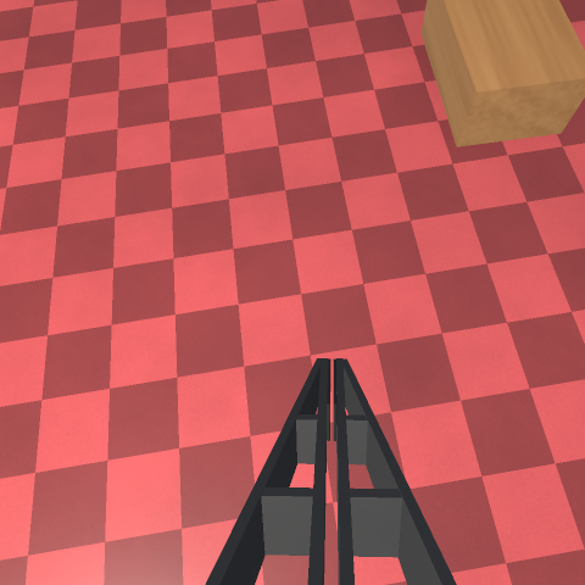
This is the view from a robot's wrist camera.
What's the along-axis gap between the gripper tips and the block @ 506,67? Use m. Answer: It's 0.093 m.
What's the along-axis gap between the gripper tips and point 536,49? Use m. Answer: It's 0.099 m.
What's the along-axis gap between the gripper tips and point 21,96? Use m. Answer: It's 0.136 m.
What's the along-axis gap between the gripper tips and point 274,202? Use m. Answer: It's 0.090 m.
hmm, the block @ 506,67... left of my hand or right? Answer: Confirmed: right.
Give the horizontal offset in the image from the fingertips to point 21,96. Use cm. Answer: My estimate is 16.0 cm left.
